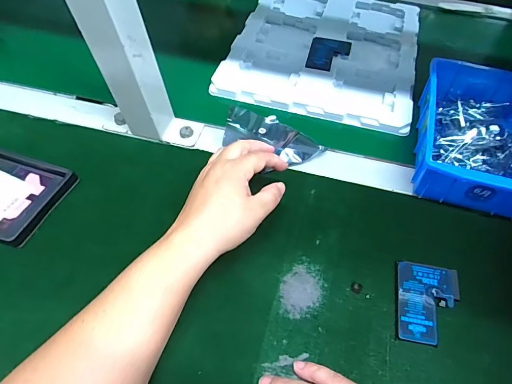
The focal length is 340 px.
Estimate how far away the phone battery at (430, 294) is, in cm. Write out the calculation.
Edges: (427, 265), (427, 345)
Actual span ~ 7.6 cm
Span in pixels = 345 - 265 = 80 px
Depth = focal length * actual span / span in pixels = 340 * 7.6 / 80 = 32.3 cm
